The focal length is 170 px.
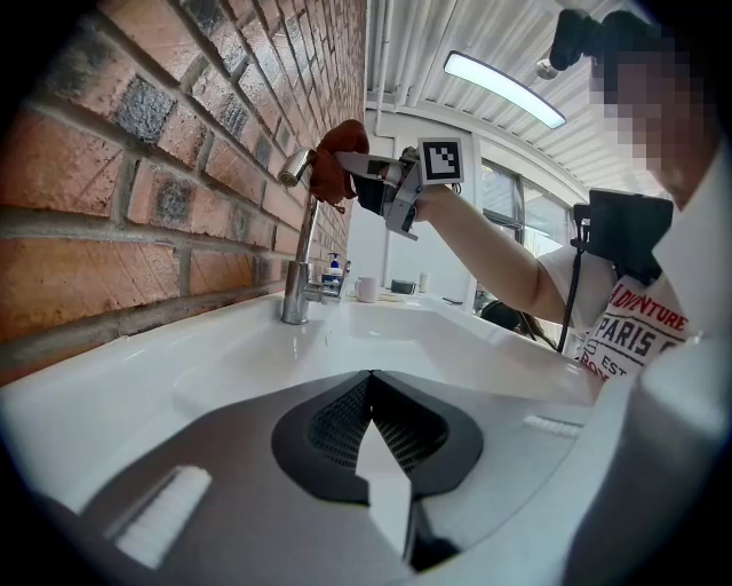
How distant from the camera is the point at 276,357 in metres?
0.176

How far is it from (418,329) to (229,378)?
53.7 centimetres

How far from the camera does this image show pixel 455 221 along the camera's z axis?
23.2 cm

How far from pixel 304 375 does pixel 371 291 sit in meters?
0.442

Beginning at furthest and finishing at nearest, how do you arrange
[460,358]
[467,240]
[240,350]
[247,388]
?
[460,358]
[467,240]
[240,350]
[247,388]

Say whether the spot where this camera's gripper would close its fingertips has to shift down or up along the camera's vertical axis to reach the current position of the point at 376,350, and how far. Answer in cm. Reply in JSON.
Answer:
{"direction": "down", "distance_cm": 11.6}

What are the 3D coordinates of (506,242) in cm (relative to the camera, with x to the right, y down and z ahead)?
(20.8, -7.4, 21.3)

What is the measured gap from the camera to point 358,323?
1.815 ft

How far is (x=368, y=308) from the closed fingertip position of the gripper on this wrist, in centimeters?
44.9

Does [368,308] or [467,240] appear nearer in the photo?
[467,240]

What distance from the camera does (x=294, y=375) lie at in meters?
0.158

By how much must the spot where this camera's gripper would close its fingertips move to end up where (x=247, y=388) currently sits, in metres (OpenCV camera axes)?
(-0.111, 0.031, 0.010)

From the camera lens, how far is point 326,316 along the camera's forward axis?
347mm

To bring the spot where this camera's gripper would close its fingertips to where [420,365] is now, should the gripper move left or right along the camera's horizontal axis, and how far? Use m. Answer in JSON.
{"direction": "right", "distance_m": 0.132}

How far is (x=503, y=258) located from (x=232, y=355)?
1.214 ft

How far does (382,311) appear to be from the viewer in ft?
1.869

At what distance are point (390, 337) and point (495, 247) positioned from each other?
0.419 metres

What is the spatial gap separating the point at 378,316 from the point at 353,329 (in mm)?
89

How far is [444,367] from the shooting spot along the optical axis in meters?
0.393

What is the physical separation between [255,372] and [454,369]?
0.404 m

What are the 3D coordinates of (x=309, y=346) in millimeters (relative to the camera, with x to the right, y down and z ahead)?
(-78, 74, 220)

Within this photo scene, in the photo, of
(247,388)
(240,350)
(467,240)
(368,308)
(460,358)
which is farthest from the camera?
(368,308)

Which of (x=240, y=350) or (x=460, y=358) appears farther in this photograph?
(x=460, y=358)

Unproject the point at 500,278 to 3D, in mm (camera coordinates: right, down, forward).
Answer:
(202, -19, 224)

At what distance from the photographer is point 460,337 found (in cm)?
41.2

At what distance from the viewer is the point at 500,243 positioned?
214mm

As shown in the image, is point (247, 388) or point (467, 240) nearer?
point (247, 388)
